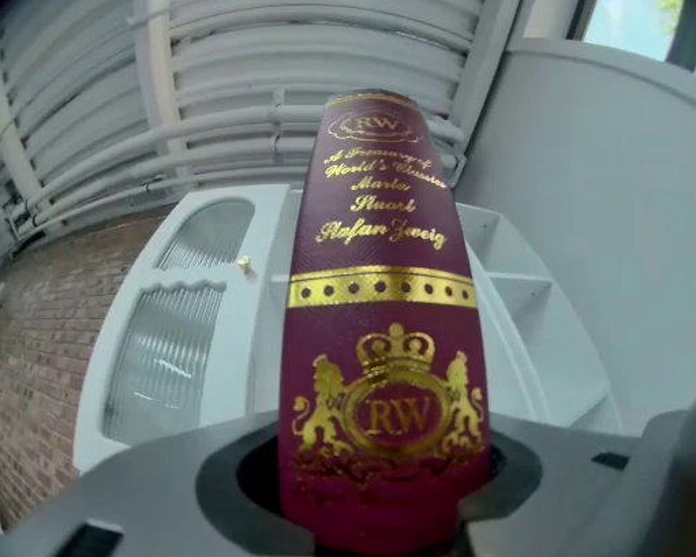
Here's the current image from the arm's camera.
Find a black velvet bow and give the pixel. not in the image
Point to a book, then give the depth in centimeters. (x=384, y=359), 5.6 cm
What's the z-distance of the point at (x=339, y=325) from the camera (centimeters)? 6.1 cm
